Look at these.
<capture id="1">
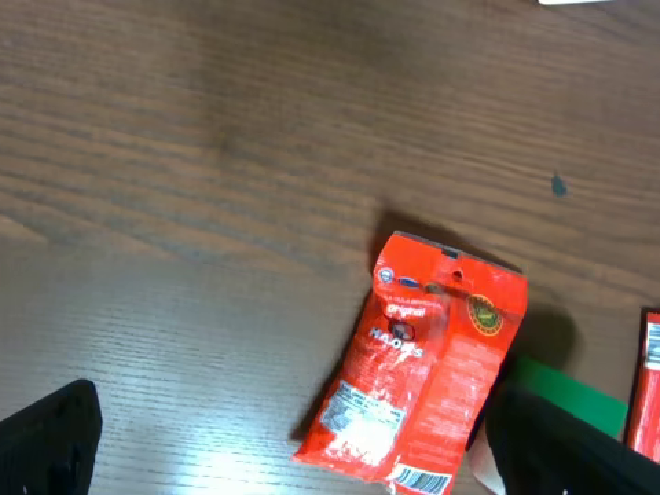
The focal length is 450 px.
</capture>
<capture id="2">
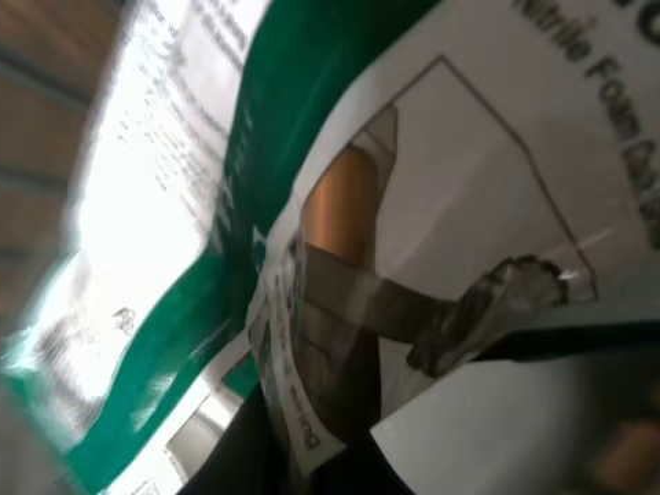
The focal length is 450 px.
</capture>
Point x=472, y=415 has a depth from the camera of 18 centimeters.
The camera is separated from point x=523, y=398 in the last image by 17 centimeters.
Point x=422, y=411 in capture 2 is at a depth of 18 centimeters.
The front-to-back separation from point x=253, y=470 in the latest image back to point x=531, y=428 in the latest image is 12 centimeters.
